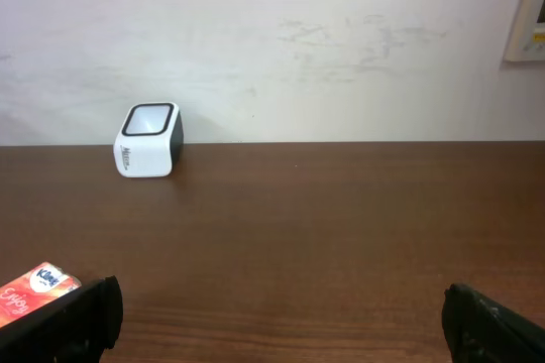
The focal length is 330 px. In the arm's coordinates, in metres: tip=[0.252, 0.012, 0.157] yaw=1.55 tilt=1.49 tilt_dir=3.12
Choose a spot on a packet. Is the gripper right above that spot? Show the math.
Packet: pixel (15, 298)
Where the gripper would land: below the picture
Offset right in the picture ~ -0.235 m
Offset up in the picture ~ 0.129 m
Picture right, in the arm's axes = (cos(yaw), sin(yaw)) = (cos(1.55), sin(1.55)) = (0.021, 1.000)
Picture up, in the arm's axes = (-sin(yaw), cos(yaw)) = (-1.000, 0.021)
Move = offset right * picture right + offset up * picture up = -0.235 * (0.021, 1.000) + 0.129 * (-1.000, 0.021) = (-0.134, -0.232) m
Goal = tip + move = (0.252, 0.012) + (-0.134, -0.232) = (0.118, -0.220) m
Distance to move = sqrt((-0.134)**2 + (-0.232)**2) = 0.268 m
Lined up (within 0.02 m)? 0.268 >= 0.02, so no
